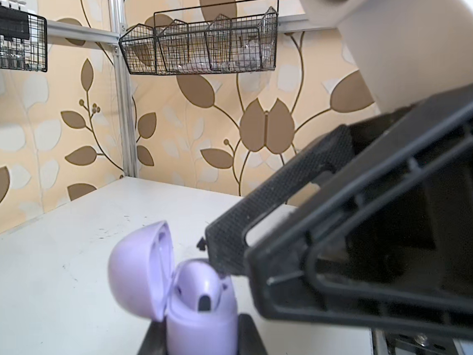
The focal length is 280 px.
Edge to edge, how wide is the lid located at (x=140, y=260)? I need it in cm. 2.0 centimetres
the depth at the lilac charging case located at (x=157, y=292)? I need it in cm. 8.1 centimetres
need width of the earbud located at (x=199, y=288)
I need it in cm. 1.4 centimetres
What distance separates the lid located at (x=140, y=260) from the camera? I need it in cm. 8.2 centimetres
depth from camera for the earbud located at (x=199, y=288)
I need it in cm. 8.1 centimetres
